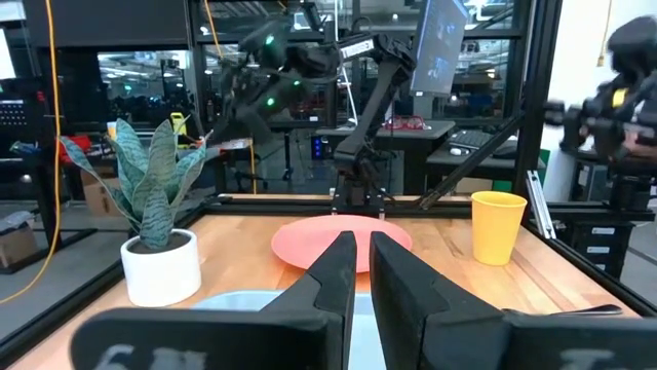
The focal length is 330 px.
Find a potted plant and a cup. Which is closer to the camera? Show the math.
Potted plant: pixel (160, 252), depth ≈ 44.7 cm
Cup: pixel (498, 207), depth ≈ 51.1 cm
Depths: 44.7 < 51.1
Closer: potted plant
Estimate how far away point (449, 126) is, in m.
1.45
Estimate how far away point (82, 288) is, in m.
0.44
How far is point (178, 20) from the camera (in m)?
3.04
